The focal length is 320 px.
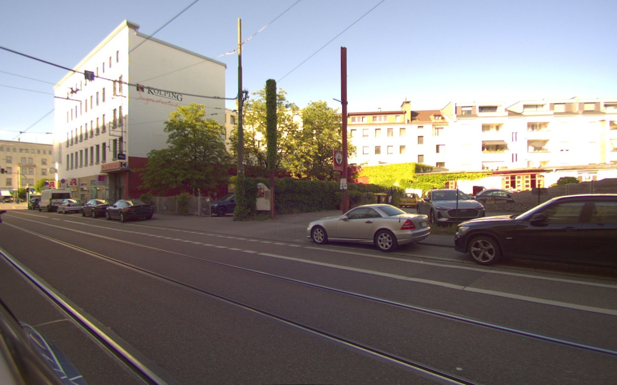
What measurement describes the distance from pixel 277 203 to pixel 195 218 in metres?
6.08

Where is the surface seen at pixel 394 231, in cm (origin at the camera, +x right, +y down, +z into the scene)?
(247, 105, 878)

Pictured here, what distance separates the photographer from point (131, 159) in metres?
31.0

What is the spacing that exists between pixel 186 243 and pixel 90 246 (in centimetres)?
289

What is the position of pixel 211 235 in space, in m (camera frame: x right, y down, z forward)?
(-3.92, 1.83, 13.59)

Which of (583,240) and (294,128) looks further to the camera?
(294,128)

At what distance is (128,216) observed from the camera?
20588 mm

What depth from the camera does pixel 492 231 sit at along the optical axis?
7098 mm

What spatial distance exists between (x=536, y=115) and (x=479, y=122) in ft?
28.5

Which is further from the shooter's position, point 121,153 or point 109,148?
point 109,148

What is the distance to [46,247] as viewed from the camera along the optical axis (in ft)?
32.3

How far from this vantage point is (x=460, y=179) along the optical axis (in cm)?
3503

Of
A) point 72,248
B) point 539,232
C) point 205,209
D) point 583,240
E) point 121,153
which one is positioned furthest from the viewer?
point 121,153

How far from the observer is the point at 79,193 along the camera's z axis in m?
40.9

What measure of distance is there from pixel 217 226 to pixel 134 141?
20.0m

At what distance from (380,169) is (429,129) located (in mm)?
20622

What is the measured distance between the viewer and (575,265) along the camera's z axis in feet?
22.5

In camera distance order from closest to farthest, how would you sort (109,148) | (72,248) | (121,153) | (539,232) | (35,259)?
(539,232), (35,259), (72,248), (121,153), (109,148)

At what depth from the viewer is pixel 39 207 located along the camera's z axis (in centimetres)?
3727

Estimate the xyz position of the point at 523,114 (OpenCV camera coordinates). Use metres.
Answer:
(35.73, -12.12, 52.00)

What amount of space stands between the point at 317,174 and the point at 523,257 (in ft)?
112

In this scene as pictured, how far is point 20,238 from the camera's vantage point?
12.2 m

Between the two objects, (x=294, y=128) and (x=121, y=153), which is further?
(x=294, y=128)
